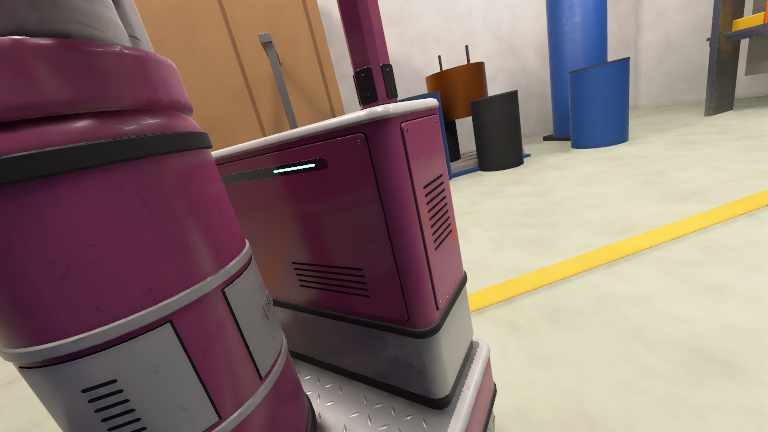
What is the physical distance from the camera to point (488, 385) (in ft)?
1.81

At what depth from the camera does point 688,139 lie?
2.46 metres

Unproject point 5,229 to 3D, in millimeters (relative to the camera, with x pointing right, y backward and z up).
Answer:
(-267, -211, -10)

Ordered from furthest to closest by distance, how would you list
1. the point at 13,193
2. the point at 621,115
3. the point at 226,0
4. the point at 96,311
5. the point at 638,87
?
the point at 638,87, the point at 621,115, the point at 226,0, the point at 96,311, the point at 13,193

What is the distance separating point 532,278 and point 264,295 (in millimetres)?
1048

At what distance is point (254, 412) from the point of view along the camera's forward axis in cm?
33.1

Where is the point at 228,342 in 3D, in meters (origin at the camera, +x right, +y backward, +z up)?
(-0.161, -0.309, -0.131)

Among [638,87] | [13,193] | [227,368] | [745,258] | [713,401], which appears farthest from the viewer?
[638,87]

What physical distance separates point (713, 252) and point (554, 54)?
3120mm

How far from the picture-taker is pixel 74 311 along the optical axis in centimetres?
23.4

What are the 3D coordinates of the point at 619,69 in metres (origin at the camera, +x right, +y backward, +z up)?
(2.092, -2.647, 1.301)

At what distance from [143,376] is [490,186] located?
249.0 centimetres

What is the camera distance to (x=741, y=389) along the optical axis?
0.62 m

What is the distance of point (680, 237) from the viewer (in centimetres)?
117.8

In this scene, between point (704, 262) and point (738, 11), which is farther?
point (738, 11)

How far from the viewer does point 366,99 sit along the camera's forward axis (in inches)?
15.34

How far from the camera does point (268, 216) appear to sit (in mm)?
486

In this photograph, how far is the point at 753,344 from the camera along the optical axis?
70.3 centimetres

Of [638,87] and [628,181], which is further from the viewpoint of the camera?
[638,87]

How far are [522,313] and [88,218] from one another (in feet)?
3.47

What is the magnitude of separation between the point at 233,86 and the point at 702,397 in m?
2.89

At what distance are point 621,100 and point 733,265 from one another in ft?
7.81

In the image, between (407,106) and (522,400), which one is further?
(522,400)
